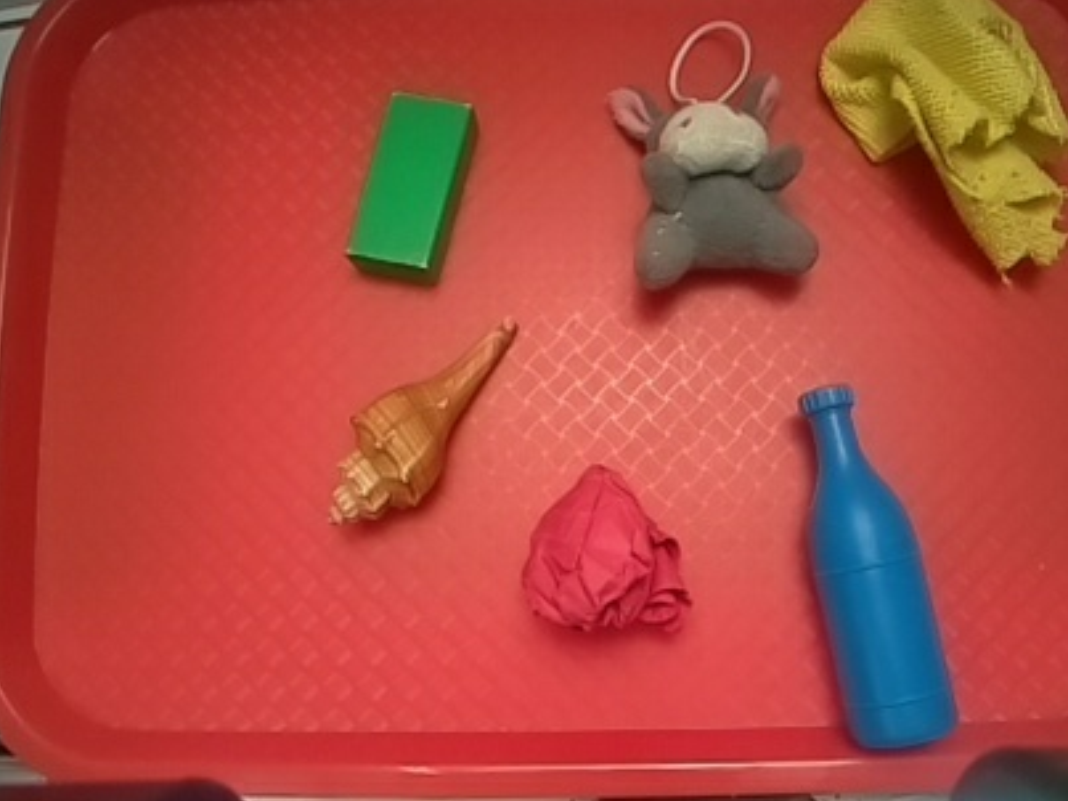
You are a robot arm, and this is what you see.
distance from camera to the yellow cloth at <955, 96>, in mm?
Seen from the camera, the yellow cloth at <955, 96> lies at a depth of 271mm.
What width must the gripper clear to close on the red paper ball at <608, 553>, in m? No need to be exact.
To fit around the red paper ball at <608, 553>, the fingers should spread 0.05m.
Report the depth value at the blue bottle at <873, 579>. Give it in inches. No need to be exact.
Seen from the camera, the blue bottle at <873, 579> lies at a depth of 10in.
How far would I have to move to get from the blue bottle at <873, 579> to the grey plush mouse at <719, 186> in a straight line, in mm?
A straight line from the blue bottle at <873, 579> to the grey plush mouse at <719, 186> would be 131mm long.
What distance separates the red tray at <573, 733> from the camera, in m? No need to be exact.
Along the camera's viewing axis, the red tray at <573, 733> is 0.29m out.
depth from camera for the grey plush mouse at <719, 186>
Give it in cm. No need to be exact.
The distance between the lens and the grey plush mouse at <719, 186> is 27cm.
